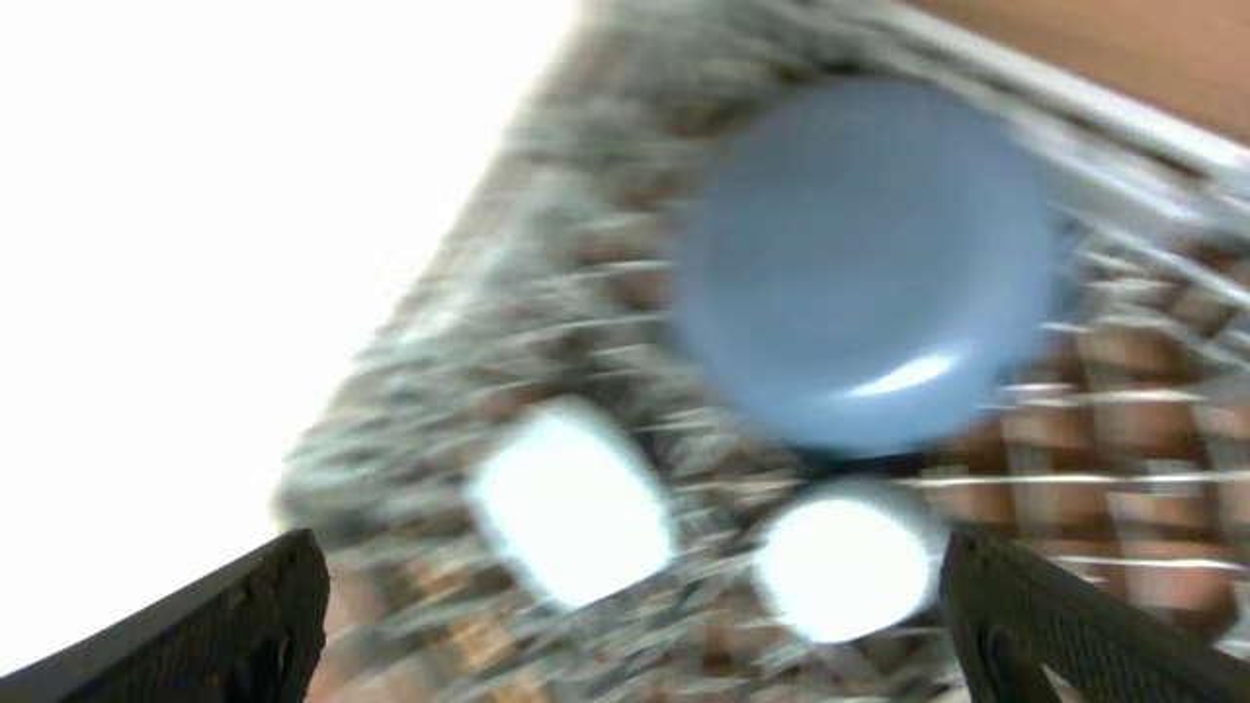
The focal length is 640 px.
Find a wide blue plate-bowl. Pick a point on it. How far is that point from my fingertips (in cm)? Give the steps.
Where the fingertips would meet: at (617, 581), depth ≈ 9.5 cm
Wide blue plate-bowl: at (866, 295), depth ≈ 29.2 cm
Ahead = object depth − fingertip depth = 29.2 − 9.5 = 19.7 cm
Right of the fingertips ≈ 11.4 cm
Down from the fingertips ≈ -5.9 cm
Total distance = √(ahead² + right² + down²) = √(19.7² + 11.4² + (-5.9)²) = 23.5 cm
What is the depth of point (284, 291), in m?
0.451
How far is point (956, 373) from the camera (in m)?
0.284
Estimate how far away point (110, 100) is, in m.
0.326
